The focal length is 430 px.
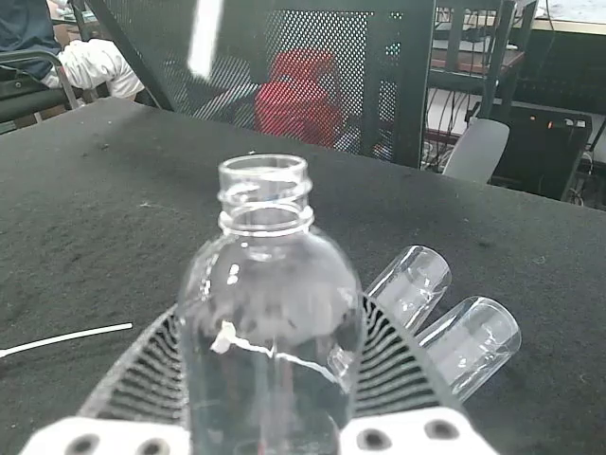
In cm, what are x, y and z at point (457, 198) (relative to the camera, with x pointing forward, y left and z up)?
(39.2, -14.6, 2.3)

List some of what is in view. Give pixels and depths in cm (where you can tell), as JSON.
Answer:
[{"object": "thin white tube", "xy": [67, 336], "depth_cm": 29.1}, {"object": "open bottle", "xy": [270, 323]}]

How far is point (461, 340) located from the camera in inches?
10.61

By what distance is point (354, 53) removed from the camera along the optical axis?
18.43 inches

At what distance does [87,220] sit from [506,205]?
14.89 inches

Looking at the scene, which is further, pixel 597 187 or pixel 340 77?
pixel 597 187

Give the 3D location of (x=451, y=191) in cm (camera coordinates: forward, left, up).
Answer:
(40.1, -14.3, 3.0)

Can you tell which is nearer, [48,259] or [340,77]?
[48,259]

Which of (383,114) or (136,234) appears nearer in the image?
(136,234)

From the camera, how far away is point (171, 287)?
321 mm

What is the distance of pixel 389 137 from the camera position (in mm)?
513

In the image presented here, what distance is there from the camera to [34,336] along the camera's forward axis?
29.3 cm

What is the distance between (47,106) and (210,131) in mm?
1300

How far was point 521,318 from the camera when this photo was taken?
286mm

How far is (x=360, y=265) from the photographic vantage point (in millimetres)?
330

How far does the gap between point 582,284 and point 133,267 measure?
0.334 m

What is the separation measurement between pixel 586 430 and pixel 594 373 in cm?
3.9

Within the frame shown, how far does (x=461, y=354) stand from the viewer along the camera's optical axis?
0.262 meters
